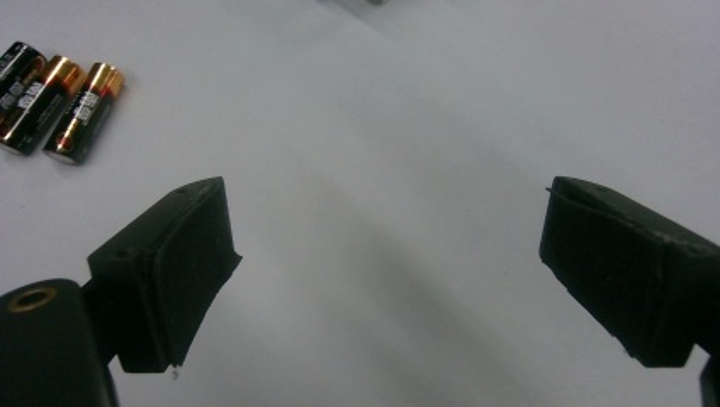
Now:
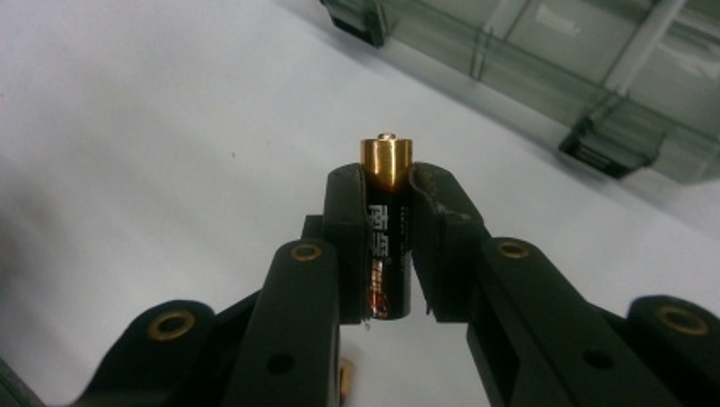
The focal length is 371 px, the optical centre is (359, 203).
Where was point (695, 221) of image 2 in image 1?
[374, 27]
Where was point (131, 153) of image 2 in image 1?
out of view
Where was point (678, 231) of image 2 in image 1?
[362, 31]
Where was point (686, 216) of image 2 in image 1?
[369, 24]
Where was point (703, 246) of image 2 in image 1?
[375, 40]
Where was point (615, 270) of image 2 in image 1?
[316, 46]
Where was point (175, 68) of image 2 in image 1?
out of view
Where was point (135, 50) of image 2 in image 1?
out of view
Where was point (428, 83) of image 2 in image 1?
out of view
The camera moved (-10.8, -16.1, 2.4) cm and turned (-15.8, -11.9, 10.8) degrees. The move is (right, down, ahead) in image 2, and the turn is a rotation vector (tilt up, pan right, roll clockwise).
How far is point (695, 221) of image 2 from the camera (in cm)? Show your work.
Same point in image 1: (374, 27)
Lens distortion: small
Corrected for the turn = (374, 27) rotated by (15.8, 11.9, -10.8) degrees = (411, -136)
Disparity in y = -136 − 221 = -357 px
Pixels from centre = -136 − 203 = -339 px
Depth = (focal length × move down − pixels from centre × move ahead) ÷ disparity = (371 × (-16.1) − (-339) × 2.4) ÷ (-357) = (-5973.1 − (-813.6)) ÷ (-357) = -5159.5 ÷ (-357) = 14.5 cm
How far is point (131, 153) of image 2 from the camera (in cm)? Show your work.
Same point in image 1: out of view, so can't triangulate
Depth by eye ≈ 20.3 cm
